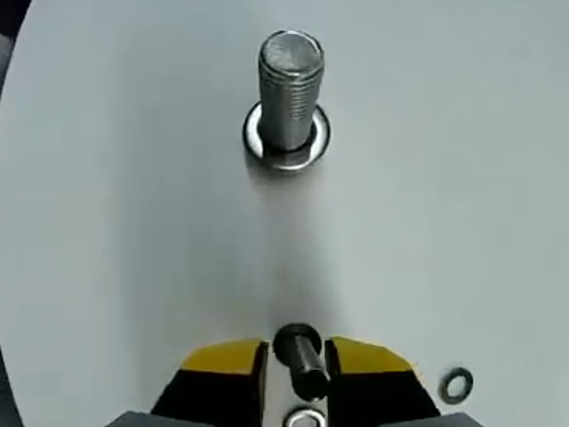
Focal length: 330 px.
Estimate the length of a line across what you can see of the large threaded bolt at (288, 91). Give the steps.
Real span ≈ 1.9 cm
Endpoints: (260, 91), (319, 91)
Span in pixels = 319 − 260 = 59 px
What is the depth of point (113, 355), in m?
0.129
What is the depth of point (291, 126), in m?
0.118
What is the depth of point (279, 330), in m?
0.135
